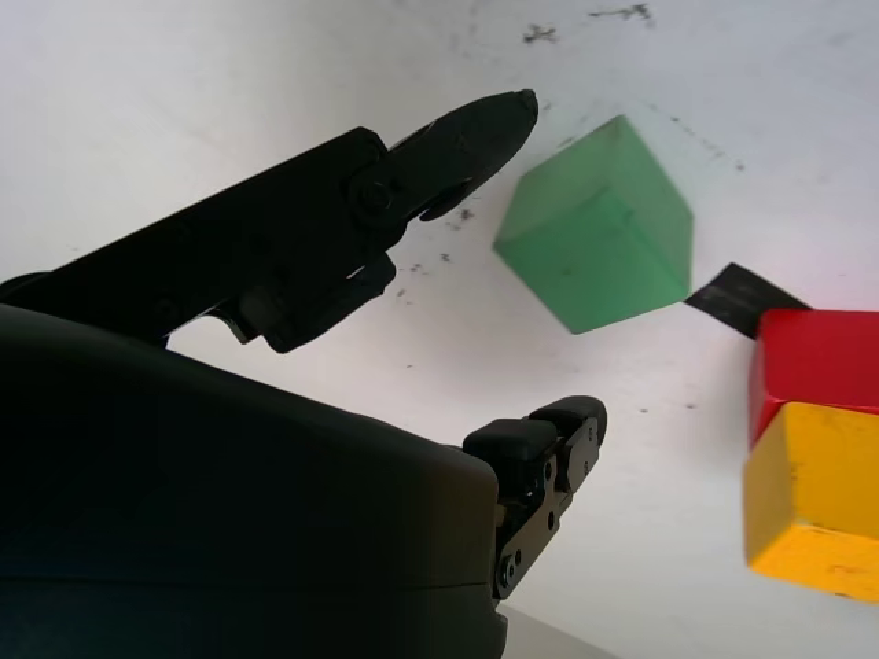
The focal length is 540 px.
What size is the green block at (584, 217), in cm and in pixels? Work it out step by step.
Real size ≈ 6.6 cm
Edge pixels: (546, 162), (649, 311)
Size in the image = sqrt((649 - 546)^2 + (311 - 162)^2) = 181 px
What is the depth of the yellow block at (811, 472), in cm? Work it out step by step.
Real size ≈ 6.4 cm
Edge pixels: (811, 405), (811, 586)
Size in the image = 586 - 405 = 181 px
Depth = focal length * real size / size in the image = 540 * 6.4 / 181 = 19.1 cm
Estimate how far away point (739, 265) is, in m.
0.21
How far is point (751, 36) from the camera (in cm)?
15.5
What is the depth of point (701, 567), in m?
0.43
